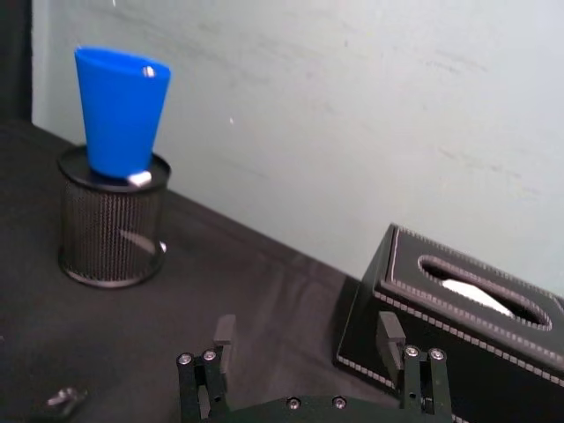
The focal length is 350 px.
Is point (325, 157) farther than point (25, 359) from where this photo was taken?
Yes

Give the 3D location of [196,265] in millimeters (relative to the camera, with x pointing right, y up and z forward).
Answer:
(-86, -55, 356)

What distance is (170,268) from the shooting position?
340 mm

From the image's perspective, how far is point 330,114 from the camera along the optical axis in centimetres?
66.4

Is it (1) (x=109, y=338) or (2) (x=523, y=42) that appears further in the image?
(2) (x=523, y=42)

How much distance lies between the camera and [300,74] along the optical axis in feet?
2.15

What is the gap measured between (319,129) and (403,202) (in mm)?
217

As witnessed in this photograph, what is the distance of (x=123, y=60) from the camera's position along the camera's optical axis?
0.27 meters

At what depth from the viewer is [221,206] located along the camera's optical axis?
819mm

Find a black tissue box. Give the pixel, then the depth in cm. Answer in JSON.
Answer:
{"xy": [459, 326], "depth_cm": 24.3}

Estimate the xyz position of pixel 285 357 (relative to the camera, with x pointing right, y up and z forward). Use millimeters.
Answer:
(3, -121, 287)

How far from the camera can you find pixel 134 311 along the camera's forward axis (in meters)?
0.28

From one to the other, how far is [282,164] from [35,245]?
0.49 meters

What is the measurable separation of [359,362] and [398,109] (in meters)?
0.48

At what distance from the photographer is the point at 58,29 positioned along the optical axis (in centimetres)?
79.4

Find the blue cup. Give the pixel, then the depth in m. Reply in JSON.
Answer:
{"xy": [121, 111], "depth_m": 0.232}

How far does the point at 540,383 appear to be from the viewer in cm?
23.8

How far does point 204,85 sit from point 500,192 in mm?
608

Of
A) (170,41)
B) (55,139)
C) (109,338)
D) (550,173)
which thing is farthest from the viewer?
(170,41)
